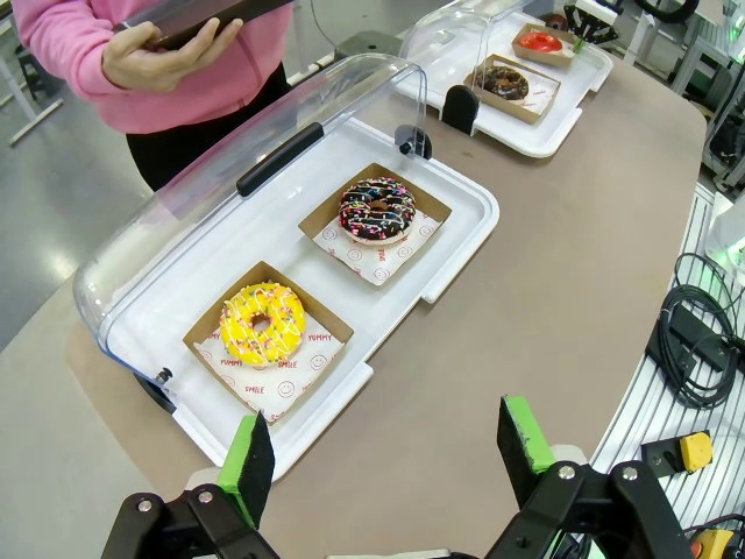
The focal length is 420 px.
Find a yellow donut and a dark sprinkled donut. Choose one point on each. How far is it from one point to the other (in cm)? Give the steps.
Yellow donut: pixel (260, 303), depth ≈ 44.4 cm
Dark sprinkled donut: pixel (376, 209), depth ≈ 49.6 cm
Offset across the image ≈ 16.8 cm
Depth offset = 49.6 - 44.4 = 5.2 cm
Distance = sqrt(offset across the image^2 + depth offset^2) = sqrt(16.8^2 + 5.2^2) = 17.6 cm
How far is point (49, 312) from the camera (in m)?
1.242
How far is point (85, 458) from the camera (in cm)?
102.6
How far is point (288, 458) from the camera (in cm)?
37.9
